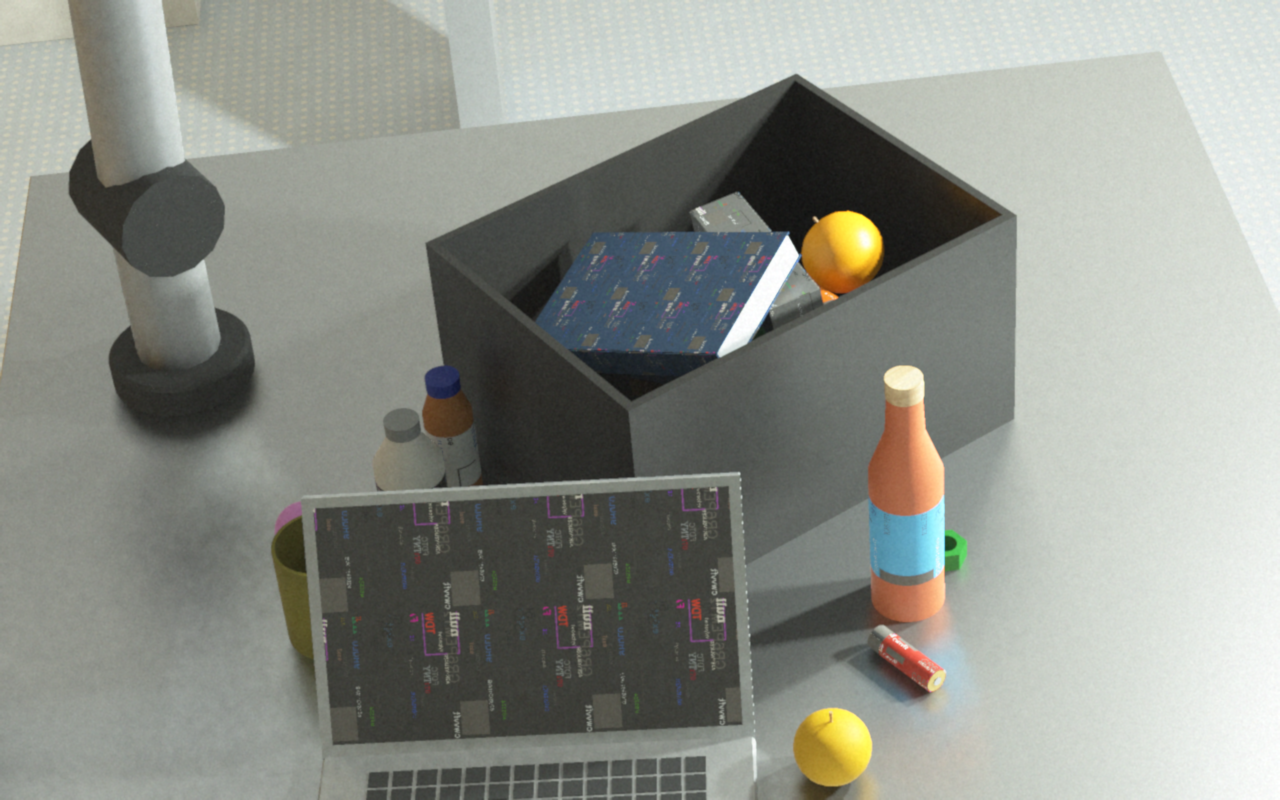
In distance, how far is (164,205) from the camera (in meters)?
2.439

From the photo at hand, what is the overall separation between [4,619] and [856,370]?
75.0 centimetres

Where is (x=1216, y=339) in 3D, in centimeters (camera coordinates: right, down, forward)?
(52.5, -5.5, 254.4)

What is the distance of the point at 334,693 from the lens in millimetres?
2186

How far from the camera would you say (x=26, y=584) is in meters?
2.401

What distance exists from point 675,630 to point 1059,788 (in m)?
0.317

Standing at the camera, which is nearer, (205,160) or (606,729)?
(606,729)

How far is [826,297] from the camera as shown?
2382 millimetres

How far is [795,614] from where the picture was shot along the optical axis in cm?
230.1

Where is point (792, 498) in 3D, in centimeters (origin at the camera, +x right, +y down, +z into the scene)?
(12.8, 8.3, 234.6)

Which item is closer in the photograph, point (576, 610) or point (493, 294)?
point (576, 610)

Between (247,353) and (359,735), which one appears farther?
(247,353)

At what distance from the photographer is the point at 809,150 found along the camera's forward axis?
2.560m

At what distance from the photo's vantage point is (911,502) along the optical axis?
220.4cm

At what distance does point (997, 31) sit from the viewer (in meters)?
4.439

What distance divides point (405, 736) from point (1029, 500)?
0.582 meters

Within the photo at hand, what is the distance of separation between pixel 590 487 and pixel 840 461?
0.966ft

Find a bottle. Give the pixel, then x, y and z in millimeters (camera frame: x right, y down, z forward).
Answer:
(906, 507), at (211, 85, 2207)
